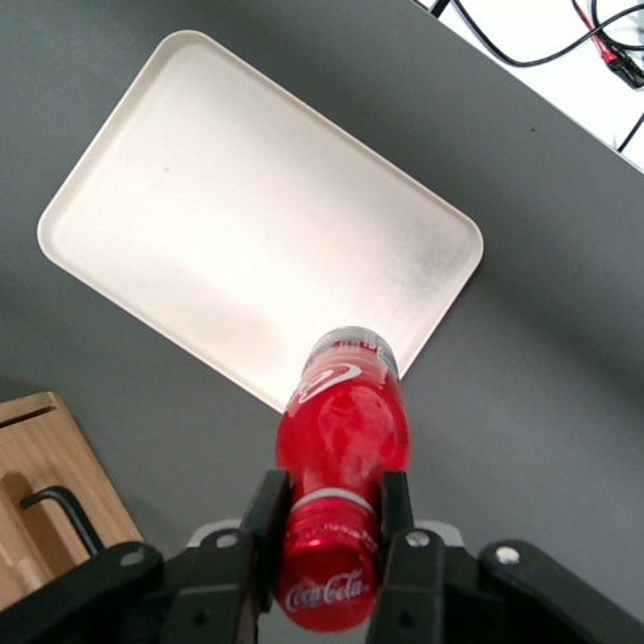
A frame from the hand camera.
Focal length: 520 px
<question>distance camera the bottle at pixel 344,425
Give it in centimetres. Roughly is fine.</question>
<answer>About 16cm.</answer>
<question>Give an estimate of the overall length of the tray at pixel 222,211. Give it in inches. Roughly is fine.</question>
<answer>About 15in.</answer>
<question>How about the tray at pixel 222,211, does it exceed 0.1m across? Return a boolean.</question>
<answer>True</answer>
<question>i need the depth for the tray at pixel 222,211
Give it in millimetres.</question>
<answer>About 518mm.</answer>
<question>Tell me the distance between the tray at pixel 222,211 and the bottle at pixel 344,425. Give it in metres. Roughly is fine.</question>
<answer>About 0.41m.</answer>
